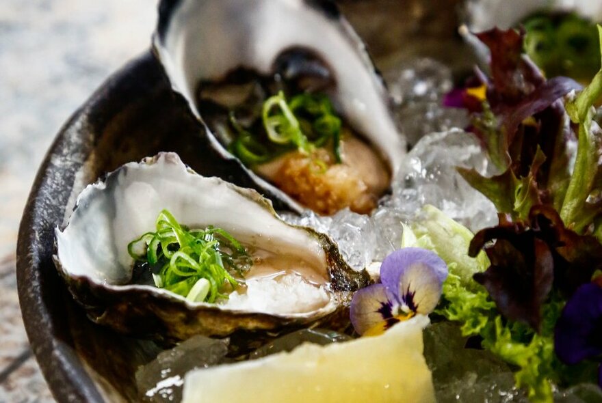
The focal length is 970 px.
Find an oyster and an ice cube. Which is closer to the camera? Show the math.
Oyster: at (197, 207), depth ≈ 25.4 cm
Ice cube: at (445, 179), depth ≈ 28.7 cm
Compare the depths: 25.4 < 28.7
Closer: oyster
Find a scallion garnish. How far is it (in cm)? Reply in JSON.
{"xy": [190, 259], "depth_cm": 23.6}
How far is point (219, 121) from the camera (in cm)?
30.1
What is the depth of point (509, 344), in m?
0.217
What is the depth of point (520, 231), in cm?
22.6
